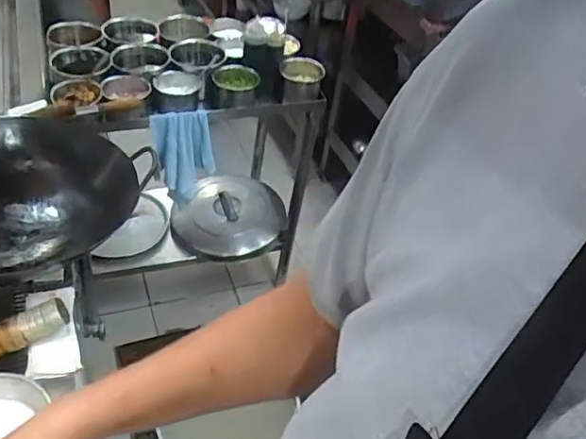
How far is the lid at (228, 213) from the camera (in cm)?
197.3
